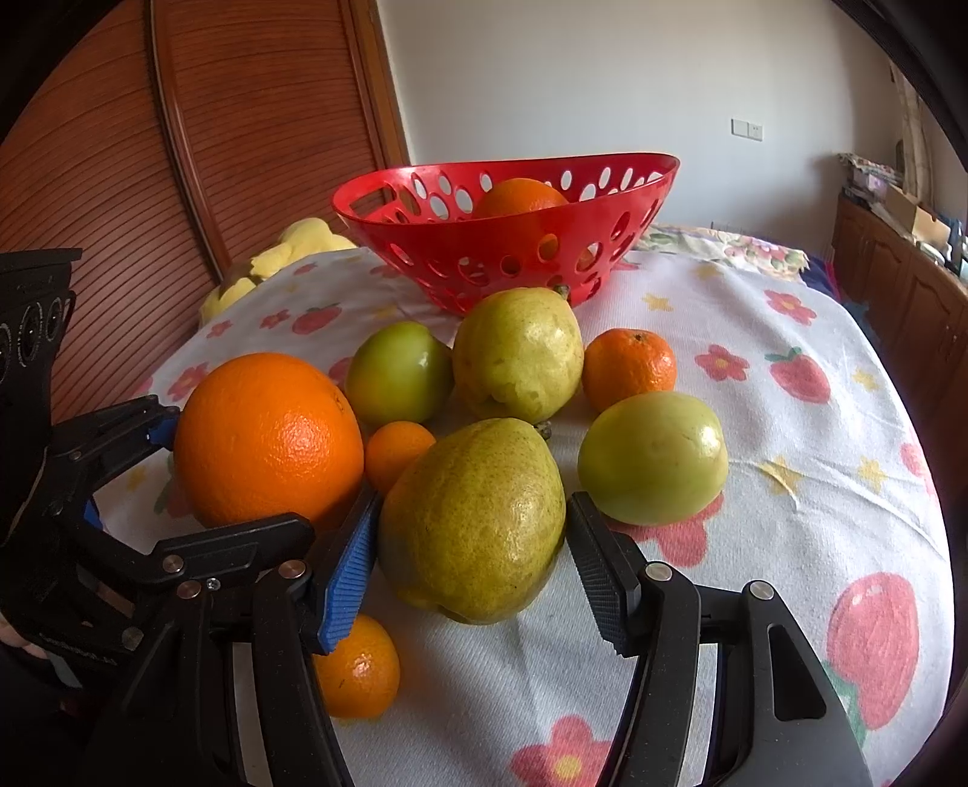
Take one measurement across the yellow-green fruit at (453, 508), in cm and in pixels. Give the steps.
Real size ≈ 5.0 cm
Opposite edges: (392, 487), (560, 545)
Size in the image = √((560 - 392)² + (545 - 487)²) = 178 px
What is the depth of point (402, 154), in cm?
188.2
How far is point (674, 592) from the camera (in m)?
0.07
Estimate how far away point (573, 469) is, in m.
0.15
